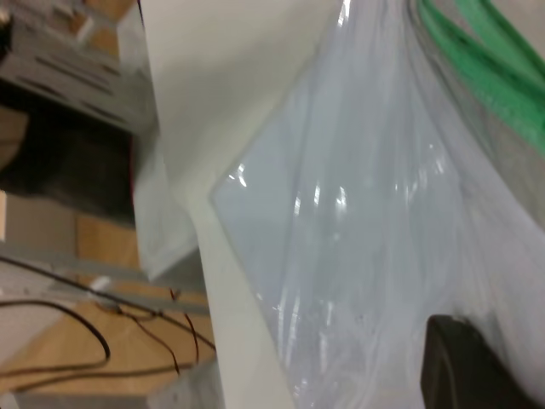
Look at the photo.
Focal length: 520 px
**is the spot at pixel <192, 303> behind the spot at pixel <207, 33> depth-wise**
yes

**How far away does the spot at pixel <251, 49> sit from the point where this was shot? Report lengths in millimetres. Digits only.**
388

**What's the camera's distance to the spot at pixel <272, 397>? Report lengths in millimetres. Digits only.**
316

**Between the spot at pixel <111, 176> and the spot at pixel <19, 226>, what's closest to the camera?**
spot at pixel <111, 176>

**For this image, determine the depth of the spot at pixel <31, 378>. Report lengths in millimetres. Digits only.**
2055

**Quick check: how far is the spot at pixel <19, 226> from the spot at pixel <207, 33>? Report lengths in millimetres. Digits only.**
1598

